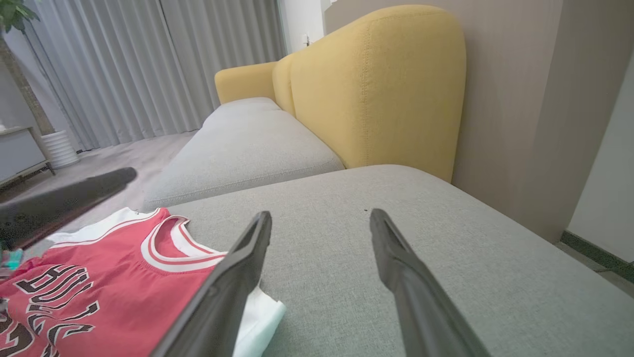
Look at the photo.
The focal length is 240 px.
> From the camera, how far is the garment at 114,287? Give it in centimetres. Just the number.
24.4
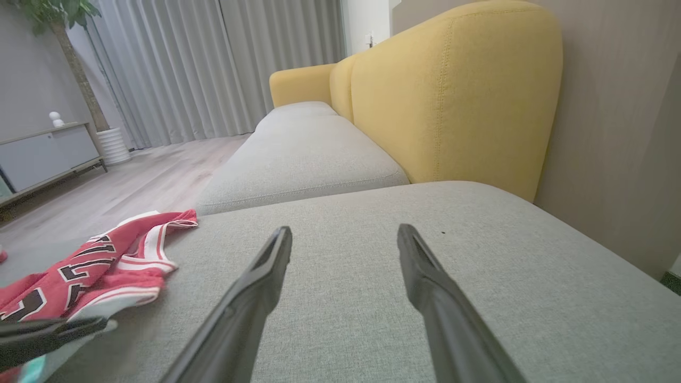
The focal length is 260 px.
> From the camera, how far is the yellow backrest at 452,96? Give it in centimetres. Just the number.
54.9
